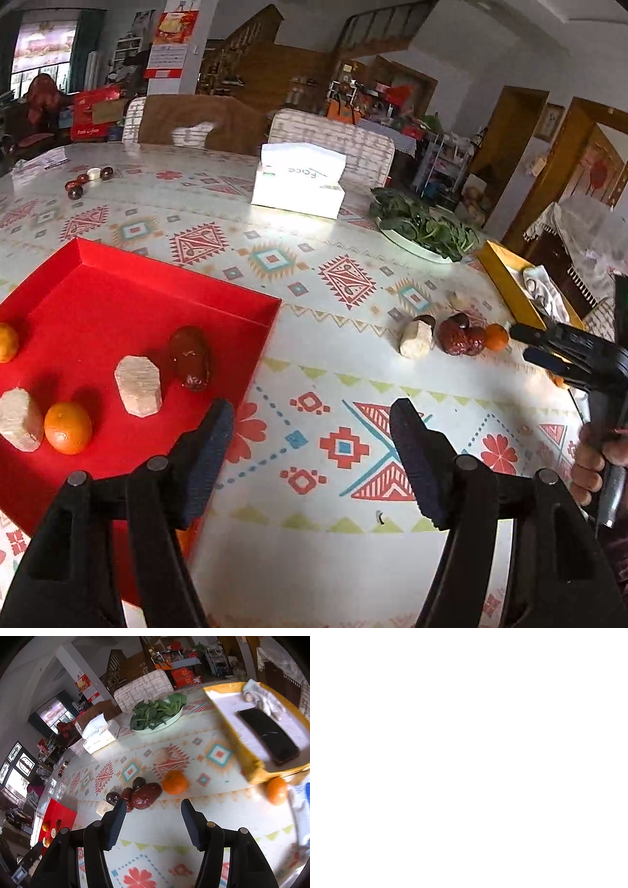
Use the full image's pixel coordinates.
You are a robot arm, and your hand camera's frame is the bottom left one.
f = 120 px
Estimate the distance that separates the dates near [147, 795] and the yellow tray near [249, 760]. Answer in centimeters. 14.9 centimetres
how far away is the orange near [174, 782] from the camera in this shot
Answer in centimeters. 15.8 centimetres
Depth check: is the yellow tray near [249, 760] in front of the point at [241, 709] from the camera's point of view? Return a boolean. True
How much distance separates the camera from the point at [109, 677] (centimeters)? 256.4 centimetres
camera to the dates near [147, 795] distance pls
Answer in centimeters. 16.9 centimetres
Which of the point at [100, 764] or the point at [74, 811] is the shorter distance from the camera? The point at [74, 811]
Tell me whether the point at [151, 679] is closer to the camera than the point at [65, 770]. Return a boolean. False
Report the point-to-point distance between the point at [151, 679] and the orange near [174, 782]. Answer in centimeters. 77.7 centimetres
